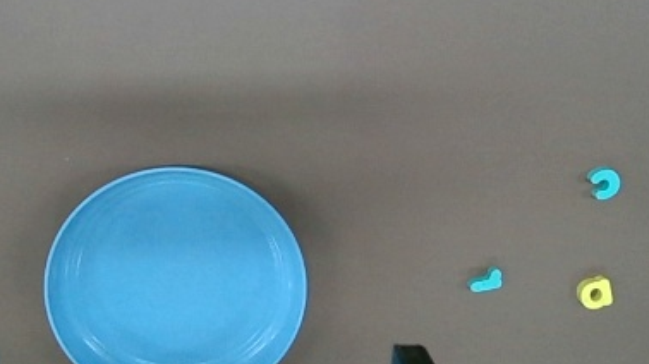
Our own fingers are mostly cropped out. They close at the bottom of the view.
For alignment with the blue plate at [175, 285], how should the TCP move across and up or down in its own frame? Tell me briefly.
Move the gripper 3.9cm left and 10.7cm down.

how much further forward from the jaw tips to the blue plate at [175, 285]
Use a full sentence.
The axial distance from the jaws to the blue plate at [175, 285] is 34.8cm.

